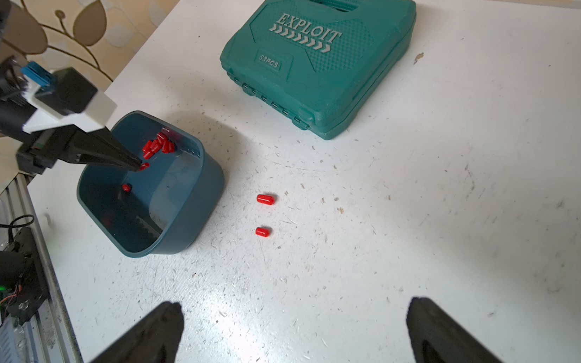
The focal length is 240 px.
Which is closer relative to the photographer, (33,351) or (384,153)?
(384,153)

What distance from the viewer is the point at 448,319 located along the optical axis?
0.254 ft

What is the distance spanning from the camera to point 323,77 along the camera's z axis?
296mm

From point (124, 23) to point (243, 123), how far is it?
1.675ft

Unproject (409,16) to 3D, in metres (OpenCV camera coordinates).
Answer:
(0.145, -0.189, 0.291)

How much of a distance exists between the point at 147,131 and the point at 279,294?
358 mm

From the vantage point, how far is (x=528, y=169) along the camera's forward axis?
0.235 metres

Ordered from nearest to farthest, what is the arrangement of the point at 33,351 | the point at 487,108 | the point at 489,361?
the point at 489,361, the point at 487,108, the point at 33,351

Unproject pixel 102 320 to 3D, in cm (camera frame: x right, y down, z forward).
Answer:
(-28.2, 19.4, 35.2)

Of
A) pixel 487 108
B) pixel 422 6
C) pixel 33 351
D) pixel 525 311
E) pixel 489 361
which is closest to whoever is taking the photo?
pixel 489 361

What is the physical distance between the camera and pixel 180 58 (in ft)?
1.712

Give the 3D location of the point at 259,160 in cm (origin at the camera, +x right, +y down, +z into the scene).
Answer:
(-4.6, -3.0, 35.2)

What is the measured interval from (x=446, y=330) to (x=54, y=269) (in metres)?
0.616

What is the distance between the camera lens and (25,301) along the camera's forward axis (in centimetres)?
40.6

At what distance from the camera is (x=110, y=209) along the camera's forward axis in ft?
1.280

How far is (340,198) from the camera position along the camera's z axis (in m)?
0.290

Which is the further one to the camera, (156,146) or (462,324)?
(156,146)

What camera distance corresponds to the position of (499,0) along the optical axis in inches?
12.22

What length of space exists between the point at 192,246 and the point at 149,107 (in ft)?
1.057

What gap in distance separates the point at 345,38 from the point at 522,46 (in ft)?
0.669

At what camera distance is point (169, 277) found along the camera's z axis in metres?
0.337

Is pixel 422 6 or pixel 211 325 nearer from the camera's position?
pixel 211 325

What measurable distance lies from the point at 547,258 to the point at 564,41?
0.228 meters
